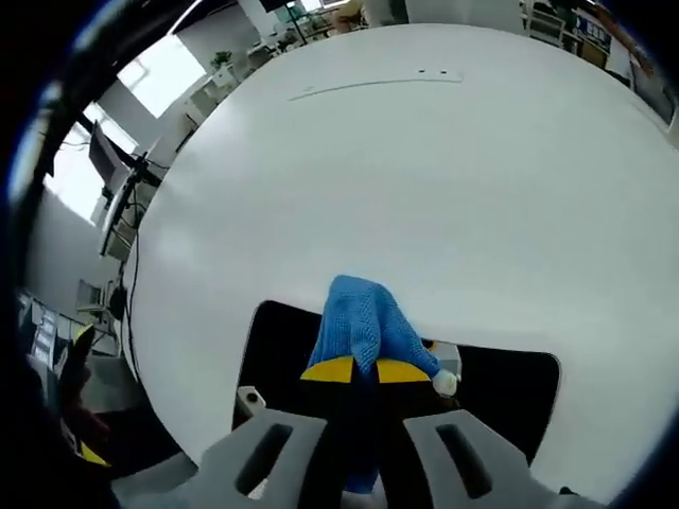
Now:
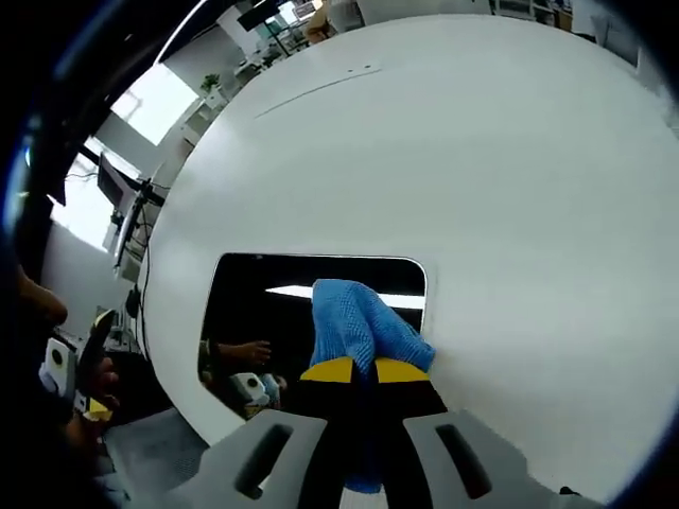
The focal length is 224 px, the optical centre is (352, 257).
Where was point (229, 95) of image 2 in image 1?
[240, 76]
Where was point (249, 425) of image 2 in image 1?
on the gripper
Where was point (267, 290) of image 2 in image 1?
hidden
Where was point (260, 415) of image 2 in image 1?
on the gripper
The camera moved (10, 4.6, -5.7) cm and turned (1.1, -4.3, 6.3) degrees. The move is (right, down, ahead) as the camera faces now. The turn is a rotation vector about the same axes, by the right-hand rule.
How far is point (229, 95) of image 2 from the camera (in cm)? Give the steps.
In image 1: (240, 76)
Lens distortion: too large to triangulate
Estimated depth: about 244.5 cm
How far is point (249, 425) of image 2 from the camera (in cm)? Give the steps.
In image 1: it moves with the camera, so can't triangulate
Estimated depth: about 4.7 cm
